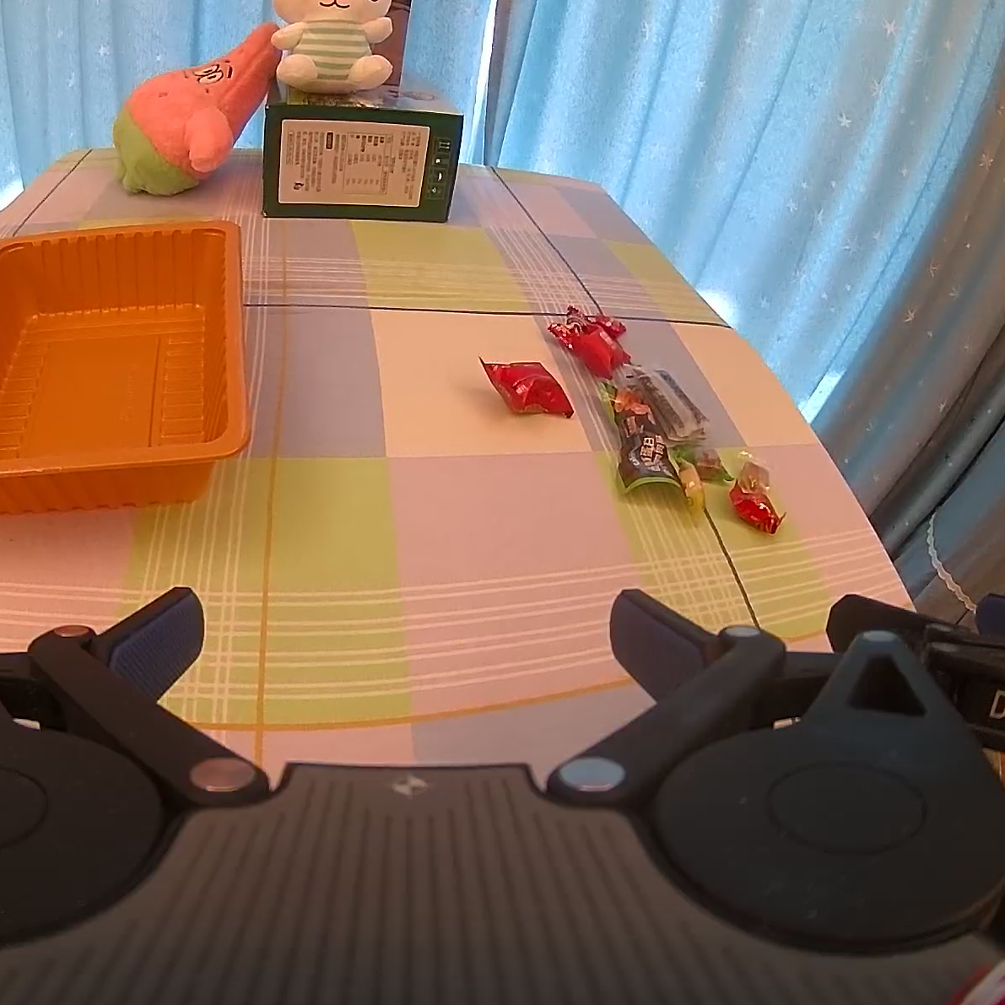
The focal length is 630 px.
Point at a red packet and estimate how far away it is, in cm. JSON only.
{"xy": [528, 387], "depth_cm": 43.0}
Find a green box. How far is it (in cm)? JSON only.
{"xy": [362, 166], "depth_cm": 61.6}
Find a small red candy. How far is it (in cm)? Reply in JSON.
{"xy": [756, 505], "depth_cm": 39.4}
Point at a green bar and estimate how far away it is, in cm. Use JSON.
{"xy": [645, 453], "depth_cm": 42.1}
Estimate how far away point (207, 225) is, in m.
0.476
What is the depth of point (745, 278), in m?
0.992
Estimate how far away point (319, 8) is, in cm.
52.3
